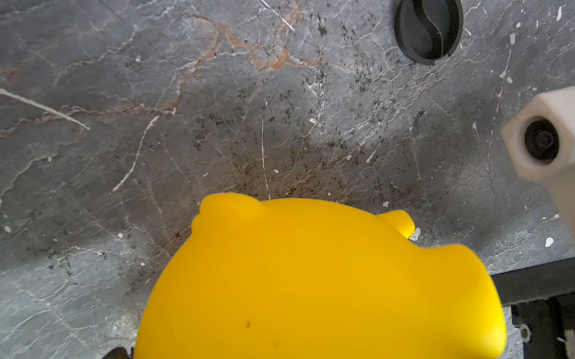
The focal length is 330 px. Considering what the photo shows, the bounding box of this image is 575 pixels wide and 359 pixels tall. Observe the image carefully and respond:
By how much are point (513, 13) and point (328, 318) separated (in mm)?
191

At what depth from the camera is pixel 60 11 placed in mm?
116

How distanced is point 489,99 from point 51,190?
0.694ft

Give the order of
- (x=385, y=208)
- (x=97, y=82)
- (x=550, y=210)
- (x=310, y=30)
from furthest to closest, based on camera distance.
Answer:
(x=550, y=210) → (x=385, y=208) → (x=310, y=30) → (x=97, y=82)

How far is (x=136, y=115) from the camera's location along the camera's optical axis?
0.13 meters

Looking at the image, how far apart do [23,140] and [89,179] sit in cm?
2.4

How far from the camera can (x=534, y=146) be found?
0.14m

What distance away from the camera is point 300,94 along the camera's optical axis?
5.81 inches

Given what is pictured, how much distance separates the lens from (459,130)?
0.587 feet

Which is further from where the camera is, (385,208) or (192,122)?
(385,208)

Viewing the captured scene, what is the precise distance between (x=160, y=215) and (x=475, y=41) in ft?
0.57

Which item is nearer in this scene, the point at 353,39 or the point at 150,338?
the point at 150,338

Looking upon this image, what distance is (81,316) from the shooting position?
137 millimetres

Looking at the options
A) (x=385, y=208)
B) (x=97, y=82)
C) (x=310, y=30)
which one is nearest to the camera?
(x=97, y=82)

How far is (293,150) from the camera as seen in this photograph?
152 mm

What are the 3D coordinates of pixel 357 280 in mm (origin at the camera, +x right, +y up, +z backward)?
(15, -19, -69)

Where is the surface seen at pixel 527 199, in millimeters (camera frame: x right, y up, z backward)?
(151, -12, -206)

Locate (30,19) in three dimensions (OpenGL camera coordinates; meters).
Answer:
(-0.086, 0.050, -0.114)

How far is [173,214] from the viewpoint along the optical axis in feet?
0.46

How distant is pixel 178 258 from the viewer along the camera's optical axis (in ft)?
0.26

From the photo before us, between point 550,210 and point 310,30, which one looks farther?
point 550,210

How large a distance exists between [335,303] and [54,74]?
120mm
